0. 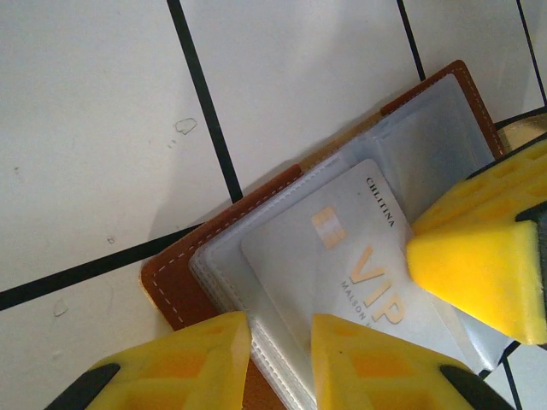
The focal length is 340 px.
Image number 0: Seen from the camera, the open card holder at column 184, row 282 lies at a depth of 9.1 cm.
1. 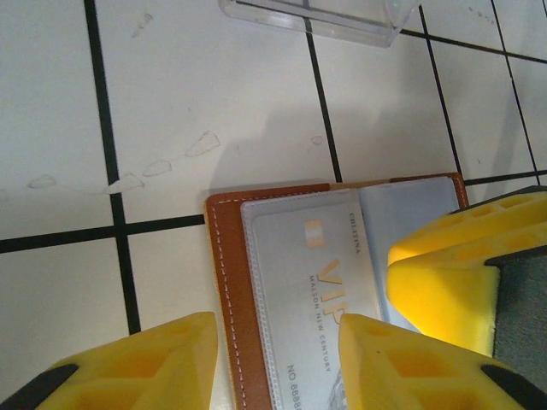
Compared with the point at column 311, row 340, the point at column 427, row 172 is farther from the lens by 6.1 cm.
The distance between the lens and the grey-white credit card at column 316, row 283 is 14.1 cm.
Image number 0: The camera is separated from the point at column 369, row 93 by 13.1 cm.
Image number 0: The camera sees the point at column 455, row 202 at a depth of 11.4 cm.
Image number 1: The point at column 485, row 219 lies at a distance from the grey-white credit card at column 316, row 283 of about 6.8 cm.
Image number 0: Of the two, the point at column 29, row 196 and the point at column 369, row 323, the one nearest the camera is the point at column 29, row 196.
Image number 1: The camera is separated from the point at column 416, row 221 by 17.7 cm.
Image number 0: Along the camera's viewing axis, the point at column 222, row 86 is 10.3 cm out.
